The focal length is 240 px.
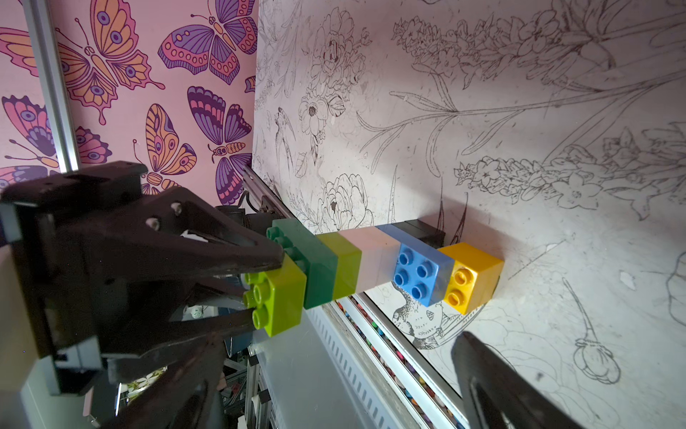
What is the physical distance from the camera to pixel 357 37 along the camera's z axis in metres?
0.291

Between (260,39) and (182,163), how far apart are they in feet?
1.224

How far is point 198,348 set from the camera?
83 millimetres

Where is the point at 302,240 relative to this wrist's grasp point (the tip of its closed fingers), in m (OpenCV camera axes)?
(-0.024, -0.032, 0.067)

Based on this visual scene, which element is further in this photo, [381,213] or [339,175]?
[339,175]

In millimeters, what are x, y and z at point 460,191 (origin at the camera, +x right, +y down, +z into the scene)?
(102, -14, 200)

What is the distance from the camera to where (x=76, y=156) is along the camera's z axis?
1.762ft

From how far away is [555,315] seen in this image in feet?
0.505

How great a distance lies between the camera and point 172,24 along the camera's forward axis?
55.9 cm

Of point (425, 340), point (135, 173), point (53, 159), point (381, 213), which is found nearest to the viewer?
point (135, 173)

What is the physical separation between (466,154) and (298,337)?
44.6 centimetres

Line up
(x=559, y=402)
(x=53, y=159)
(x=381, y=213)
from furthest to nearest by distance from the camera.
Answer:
1. (x=53, y=159)
2. (x=381, y=213)
3. (x=559, y=402)

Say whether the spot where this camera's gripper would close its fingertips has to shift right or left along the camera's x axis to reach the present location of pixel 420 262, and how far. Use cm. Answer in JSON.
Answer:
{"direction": "right", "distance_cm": 5.7}

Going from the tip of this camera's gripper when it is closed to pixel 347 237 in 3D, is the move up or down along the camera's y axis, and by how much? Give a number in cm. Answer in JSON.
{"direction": "up", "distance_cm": 3.2}

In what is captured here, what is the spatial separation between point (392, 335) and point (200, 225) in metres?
0.231

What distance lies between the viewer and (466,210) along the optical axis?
0.196 metres

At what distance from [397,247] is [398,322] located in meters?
0.127

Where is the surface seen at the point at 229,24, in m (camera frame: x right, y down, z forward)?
(-0.273, -0.441, 0.614)

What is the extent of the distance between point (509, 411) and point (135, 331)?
0.160m

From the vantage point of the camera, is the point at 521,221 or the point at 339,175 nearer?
the point at 521,221

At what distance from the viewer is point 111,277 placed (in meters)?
0.102

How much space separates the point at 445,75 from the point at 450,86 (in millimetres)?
11

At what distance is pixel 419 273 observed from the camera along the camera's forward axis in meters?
0.165

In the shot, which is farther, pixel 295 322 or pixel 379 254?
pixel 379 254

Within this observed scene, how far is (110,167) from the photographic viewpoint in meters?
0.126

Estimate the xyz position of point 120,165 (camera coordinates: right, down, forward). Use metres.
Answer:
(-0.119, -0.023, 0.133)

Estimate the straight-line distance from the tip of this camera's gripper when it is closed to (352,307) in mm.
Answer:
249
